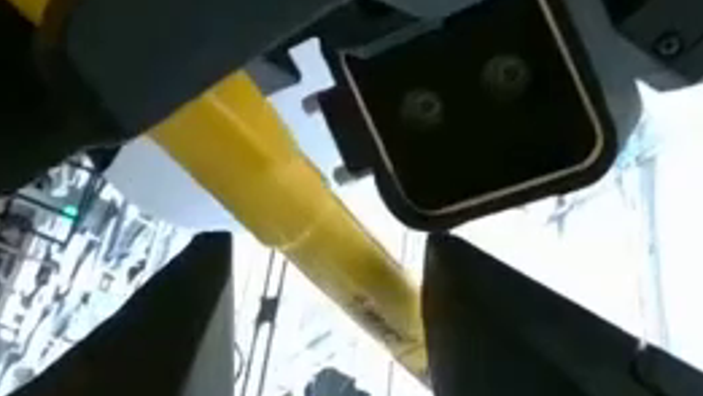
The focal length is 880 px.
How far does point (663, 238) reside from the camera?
11.620 ft

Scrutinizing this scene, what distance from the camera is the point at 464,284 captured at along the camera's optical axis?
0.301ft

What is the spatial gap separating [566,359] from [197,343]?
30mm

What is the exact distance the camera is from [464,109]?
168mm

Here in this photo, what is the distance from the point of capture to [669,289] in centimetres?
339.9

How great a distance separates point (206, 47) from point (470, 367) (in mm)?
42

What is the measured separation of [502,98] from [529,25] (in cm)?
1.4

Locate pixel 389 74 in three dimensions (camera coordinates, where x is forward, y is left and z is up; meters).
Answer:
(0.171, -0.007, 0.024)

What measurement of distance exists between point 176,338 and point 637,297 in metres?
3.592

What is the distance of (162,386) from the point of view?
6.6 cm

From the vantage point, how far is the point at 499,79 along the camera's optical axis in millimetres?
165

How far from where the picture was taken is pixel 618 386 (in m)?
0.071

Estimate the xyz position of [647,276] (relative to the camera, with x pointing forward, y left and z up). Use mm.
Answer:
(3511, -1106, -285)

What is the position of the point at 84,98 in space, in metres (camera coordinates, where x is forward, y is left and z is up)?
(0.079, 0.025, 0.009)

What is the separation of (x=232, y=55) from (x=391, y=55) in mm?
85

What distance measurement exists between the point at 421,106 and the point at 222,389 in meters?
0.093

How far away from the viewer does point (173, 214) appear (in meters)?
0.536

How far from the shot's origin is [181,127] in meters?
0.094
